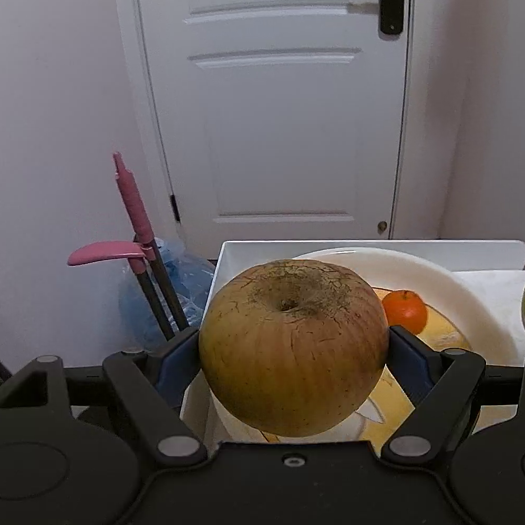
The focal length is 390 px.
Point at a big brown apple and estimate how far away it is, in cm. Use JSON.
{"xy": [294, 348], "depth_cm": 11.5}
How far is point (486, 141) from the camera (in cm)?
95.8
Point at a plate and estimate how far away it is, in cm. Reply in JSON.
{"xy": [475, 305], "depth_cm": 26.7}
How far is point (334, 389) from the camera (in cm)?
11.6
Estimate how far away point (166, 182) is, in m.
1.28
